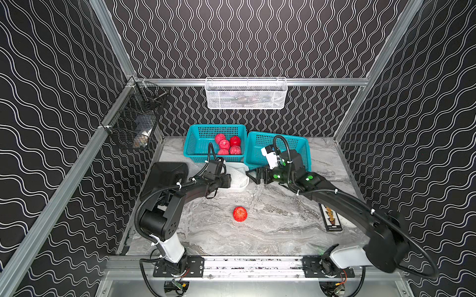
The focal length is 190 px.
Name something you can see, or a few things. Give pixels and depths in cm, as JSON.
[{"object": "netted apple", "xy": [219, 137], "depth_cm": 113.7}]
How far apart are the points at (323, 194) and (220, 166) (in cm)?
41.2
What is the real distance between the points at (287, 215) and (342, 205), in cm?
43.6
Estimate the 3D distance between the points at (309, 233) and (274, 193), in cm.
24.8
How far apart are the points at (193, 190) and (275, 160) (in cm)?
32.1
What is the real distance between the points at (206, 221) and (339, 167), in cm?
80.5
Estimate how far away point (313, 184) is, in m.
0.58
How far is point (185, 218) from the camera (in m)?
0.89
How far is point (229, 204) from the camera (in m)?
0.94
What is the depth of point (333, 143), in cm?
120.4
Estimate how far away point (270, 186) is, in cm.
100.1
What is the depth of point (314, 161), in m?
1.11
